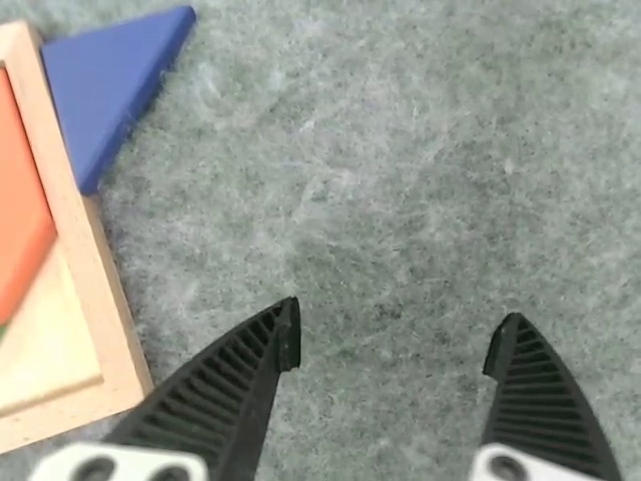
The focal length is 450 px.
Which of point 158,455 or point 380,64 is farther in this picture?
point 380,64

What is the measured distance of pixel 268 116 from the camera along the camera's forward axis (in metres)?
0.155

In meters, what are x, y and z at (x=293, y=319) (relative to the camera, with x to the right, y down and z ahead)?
(-0.006, 0.022, 0.121)

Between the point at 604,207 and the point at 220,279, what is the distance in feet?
0.442

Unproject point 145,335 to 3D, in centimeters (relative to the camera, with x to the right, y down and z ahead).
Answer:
(-5.5, 3.3, 14.8)

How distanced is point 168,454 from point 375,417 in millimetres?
91

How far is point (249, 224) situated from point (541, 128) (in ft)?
0.349

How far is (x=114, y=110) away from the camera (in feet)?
0.471

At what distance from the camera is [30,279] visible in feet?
0.472

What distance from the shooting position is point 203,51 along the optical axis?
6.10 inches

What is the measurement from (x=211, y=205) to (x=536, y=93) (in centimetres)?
11.9

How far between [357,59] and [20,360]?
148 mm

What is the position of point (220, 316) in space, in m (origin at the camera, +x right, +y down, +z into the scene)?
(-0.031, 0.027, 0.149)

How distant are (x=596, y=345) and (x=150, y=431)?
147 mm

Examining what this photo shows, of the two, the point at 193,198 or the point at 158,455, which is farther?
the point at 193,198

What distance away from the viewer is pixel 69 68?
144 millimetres

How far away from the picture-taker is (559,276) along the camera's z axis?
0.157 meters

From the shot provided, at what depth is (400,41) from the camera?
0.159 meters

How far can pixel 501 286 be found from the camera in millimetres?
156

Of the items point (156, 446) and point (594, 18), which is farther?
point (594, 18)

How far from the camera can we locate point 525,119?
0.523 ft
